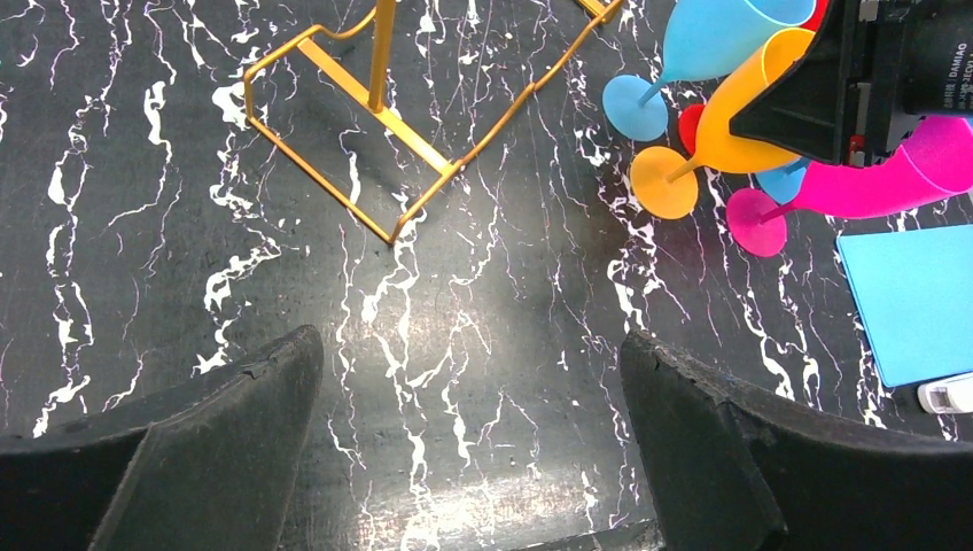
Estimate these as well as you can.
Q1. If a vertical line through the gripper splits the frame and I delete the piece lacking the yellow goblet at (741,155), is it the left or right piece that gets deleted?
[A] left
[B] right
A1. A

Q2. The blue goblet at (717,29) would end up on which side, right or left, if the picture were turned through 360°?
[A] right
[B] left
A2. A

